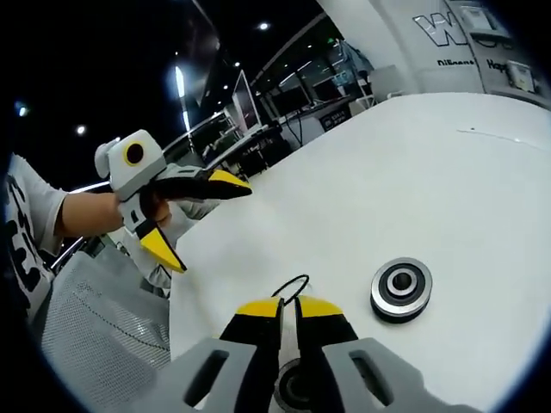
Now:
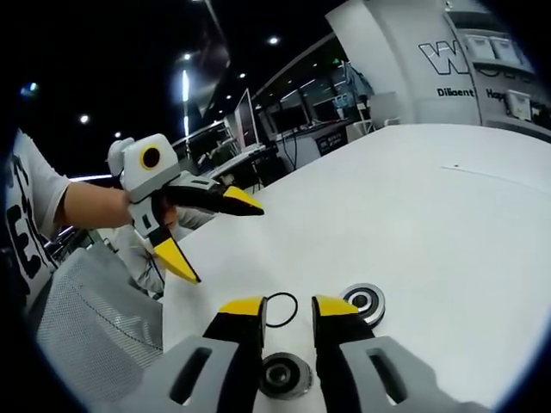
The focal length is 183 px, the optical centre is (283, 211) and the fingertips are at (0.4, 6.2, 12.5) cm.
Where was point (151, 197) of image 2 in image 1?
[139, 193]
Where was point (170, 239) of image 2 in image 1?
[155, 230]
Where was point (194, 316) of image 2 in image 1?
[195, 310]
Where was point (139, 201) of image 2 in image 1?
[128, 199]
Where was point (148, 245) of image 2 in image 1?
[136, 239]
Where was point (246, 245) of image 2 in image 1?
[252, 230]
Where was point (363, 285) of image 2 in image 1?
[405, 260]
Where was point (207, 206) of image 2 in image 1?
[195, 194]
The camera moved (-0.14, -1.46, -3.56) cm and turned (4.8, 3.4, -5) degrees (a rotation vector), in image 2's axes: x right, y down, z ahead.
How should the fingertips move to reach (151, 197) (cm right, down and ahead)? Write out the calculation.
In image 1: (139, 193)
Lens distortion: too large to triangulate
Estimated depth ≈ 17.4 cm
Right of the camera ≈ -15.7 cm
Down from the camera ≈ -1.7 cm
Offset = (right, down, depth) − fingertips = (-15.7, -1.7, 17.4) − (0.4, 6.2, 12.5) = (-16.1, -7.9, 4.9) cm
Would the fingertips close on that exact spot? no
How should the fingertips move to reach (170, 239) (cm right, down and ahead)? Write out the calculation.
In image 1: (155, 230)
Lens distortion: too large to triangulate
Estimated depth ≈ 13.6 cm
Right of the camera ≈ -9.9 cm
Down from the camera ≈ 2.4 cm
Offset = (right, down, depth) − fingertips = (-9.9, 2.4, 13.6) − (0.4, 6.2, 12.5) = (-10.3, -3.8, 1.1) cm
Would the fingertips close on that exact spot? no
